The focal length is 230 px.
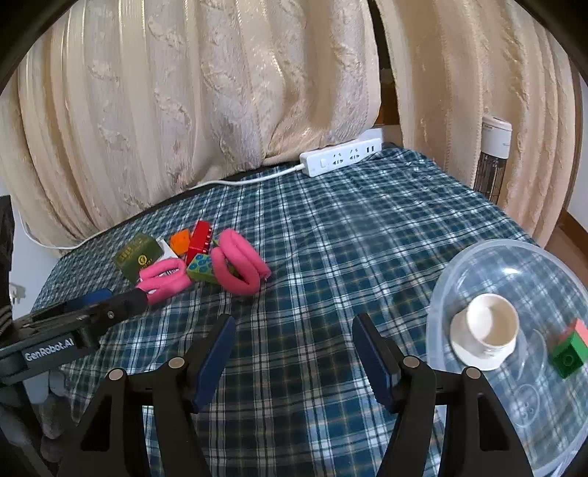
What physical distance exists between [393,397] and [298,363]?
110 mm

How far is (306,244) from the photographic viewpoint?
0.261m

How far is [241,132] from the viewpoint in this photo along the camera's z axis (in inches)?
14.79

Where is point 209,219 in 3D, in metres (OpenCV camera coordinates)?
(-0.149, -0.066, 0.367)

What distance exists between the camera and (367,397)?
0.130 metres

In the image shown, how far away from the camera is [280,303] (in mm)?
207

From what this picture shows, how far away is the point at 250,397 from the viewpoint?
14.6cm

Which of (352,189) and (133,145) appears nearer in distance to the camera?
(352,189)

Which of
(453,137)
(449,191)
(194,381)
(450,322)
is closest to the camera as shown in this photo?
(194,381)

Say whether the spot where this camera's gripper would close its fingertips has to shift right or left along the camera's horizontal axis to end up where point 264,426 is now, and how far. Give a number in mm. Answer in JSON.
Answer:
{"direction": "left", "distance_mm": 23}

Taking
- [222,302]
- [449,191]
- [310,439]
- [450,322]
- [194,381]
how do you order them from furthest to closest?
[449,191]
[222,302]
[450,322]
[310,439]
[194,381]

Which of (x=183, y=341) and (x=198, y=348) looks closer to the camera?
(x=198, y=348)

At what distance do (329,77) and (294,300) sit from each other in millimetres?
378

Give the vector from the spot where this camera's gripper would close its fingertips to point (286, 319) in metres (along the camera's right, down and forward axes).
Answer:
(-0.010, 0.018, 0.065)

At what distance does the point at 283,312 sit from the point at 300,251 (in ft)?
0.257

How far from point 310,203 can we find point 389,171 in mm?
169

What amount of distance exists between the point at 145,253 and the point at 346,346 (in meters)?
0.265

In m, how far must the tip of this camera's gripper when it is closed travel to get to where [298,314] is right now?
0.068

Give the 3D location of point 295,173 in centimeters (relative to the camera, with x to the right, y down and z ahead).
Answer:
(-0.1, -17.2, 43.4)

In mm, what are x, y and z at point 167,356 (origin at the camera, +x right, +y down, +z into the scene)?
(-127, 97, 182)

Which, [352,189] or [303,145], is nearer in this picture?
[352,189]

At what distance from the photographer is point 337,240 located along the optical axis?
0.840 feet

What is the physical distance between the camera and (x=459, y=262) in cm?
15.6

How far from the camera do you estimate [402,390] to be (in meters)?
0.063

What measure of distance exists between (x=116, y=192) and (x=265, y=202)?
1.445ft

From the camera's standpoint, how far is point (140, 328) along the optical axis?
0.213 meters

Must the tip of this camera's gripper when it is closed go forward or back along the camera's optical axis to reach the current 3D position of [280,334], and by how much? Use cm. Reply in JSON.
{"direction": "forward", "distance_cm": 5.5}
